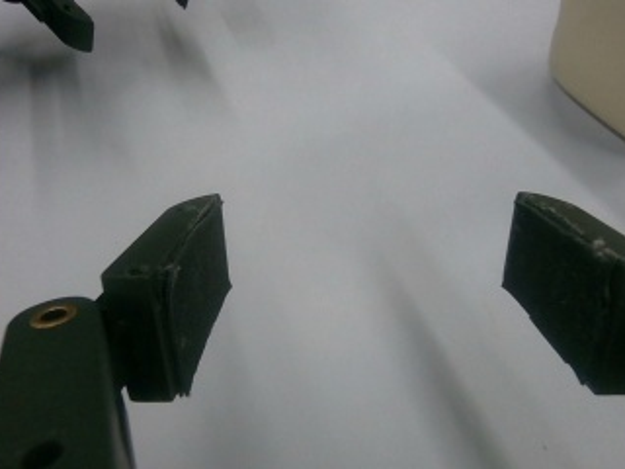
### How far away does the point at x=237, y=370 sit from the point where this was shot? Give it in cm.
17.1 centimeters.

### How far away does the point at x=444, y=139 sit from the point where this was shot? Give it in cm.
21.0 centimeters.

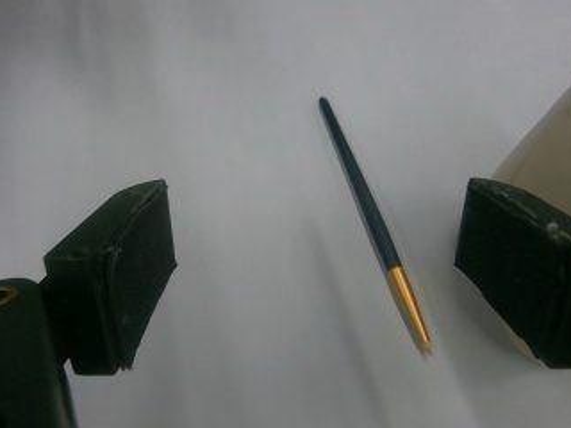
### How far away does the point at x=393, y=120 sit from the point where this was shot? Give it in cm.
22.7 centimeters.

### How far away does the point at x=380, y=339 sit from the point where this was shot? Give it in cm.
17.2 centimeters.

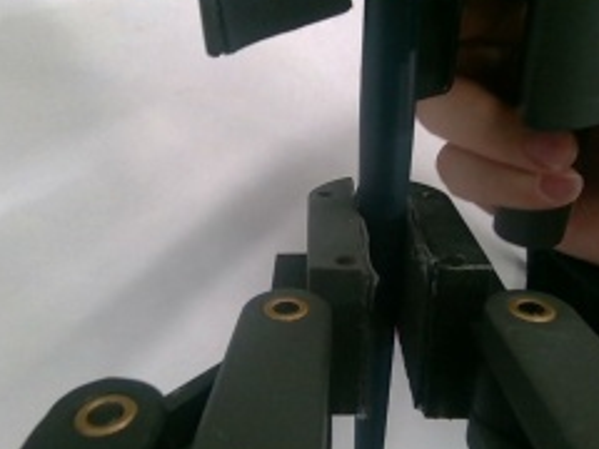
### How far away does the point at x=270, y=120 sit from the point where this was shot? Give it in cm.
24.9 centimeters.

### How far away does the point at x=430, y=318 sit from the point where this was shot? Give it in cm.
8.0 centimeters.

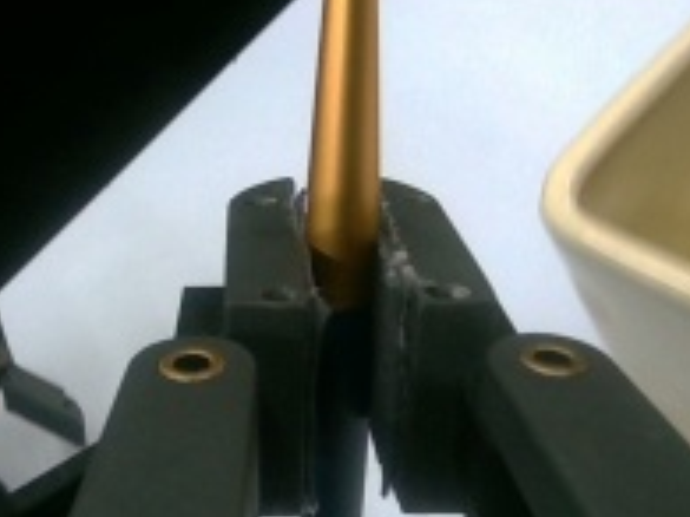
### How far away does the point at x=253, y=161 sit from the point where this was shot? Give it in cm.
44.6 centimeters.

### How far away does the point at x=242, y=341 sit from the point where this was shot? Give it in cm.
8.2 centimeters.

